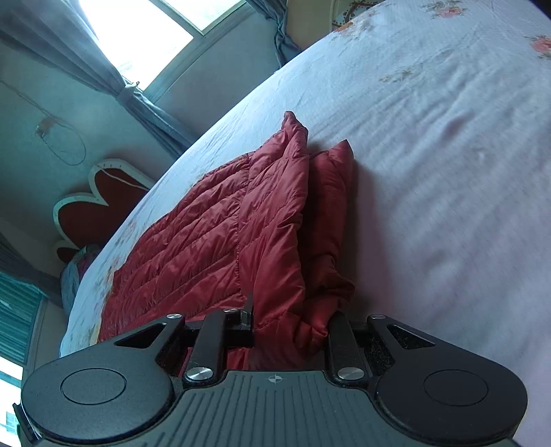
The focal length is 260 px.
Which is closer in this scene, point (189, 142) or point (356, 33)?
point (356, 33)

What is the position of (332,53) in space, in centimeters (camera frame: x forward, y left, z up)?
(42.2, -11.3, 38.5)

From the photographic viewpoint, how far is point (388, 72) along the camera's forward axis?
28.3 cm

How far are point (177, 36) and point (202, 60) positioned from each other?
0.766 ft

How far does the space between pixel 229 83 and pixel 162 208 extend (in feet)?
3.574

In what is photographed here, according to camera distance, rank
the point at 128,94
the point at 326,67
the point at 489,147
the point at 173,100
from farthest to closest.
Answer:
1. the point at 173,100
2. the point at 128,94
3. the point at 326,67
4. the point at 489,147

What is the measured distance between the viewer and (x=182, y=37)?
1.060 m

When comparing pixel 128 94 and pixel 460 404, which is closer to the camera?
pixel 460 404

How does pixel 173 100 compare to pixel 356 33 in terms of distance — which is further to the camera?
pixel 173 100

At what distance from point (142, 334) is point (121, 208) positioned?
78.65 inches

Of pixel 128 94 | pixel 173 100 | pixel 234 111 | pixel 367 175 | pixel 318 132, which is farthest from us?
pixel 173 100

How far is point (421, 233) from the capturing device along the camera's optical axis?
0.167 m

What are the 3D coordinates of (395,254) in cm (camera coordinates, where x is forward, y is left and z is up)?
(17.6, -8.7, -1.0)

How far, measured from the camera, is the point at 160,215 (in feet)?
1.802

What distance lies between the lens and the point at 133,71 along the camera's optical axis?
3.667 feet

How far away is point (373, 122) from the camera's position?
0.256 m

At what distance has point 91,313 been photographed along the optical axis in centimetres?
63.0

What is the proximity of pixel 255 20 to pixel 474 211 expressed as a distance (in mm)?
1465

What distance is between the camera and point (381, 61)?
12.04 inches

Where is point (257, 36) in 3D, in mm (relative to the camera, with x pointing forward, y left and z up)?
(1080, 106, 1107)

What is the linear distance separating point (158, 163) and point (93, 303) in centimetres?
116.6

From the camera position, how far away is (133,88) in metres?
1.066

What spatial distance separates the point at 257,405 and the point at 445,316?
136mm
